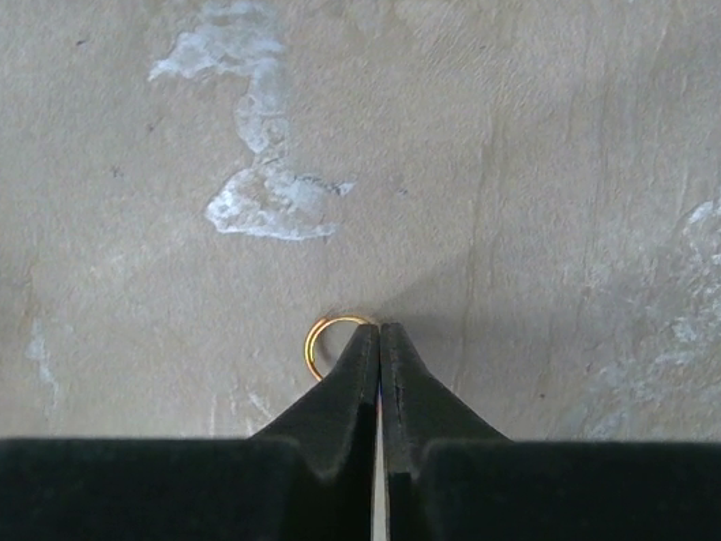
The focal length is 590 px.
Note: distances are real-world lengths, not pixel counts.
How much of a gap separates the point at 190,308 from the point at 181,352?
0.01m

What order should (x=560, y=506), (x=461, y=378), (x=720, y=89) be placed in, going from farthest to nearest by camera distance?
1. (x=461, y=378)
2. (x=720, y=89)
3. (x=560, y=506)

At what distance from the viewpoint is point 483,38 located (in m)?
0.13

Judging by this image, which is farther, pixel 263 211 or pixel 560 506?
pixel 263 211

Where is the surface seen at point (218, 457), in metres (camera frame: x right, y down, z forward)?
(-0.008, 0.011, 0.034)

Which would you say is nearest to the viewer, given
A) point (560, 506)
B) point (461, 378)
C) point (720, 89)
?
point (560, 506)

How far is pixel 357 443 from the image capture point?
0.08 metres

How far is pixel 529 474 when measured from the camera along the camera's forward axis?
1.27 inches

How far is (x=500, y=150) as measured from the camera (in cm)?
14.0

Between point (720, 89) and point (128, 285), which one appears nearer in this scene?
point (720, 89)

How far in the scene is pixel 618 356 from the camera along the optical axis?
150 mm

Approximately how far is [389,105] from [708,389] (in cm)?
10.9

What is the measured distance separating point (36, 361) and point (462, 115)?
13.5 centimetres

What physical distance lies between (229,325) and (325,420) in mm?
81

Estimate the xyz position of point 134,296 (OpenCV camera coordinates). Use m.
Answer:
(-0.061, 0.007, 0.161)

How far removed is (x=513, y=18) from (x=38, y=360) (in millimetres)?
154

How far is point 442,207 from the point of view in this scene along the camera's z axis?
0.14 meters

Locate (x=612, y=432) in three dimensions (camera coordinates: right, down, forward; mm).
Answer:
(68, 44, 156)

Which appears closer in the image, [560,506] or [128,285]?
[560,506]

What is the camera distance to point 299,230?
0.15m

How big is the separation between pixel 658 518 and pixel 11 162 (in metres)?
0.17

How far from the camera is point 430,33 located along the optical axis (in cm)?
13.5

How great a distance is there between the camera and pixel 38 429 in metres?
0.18
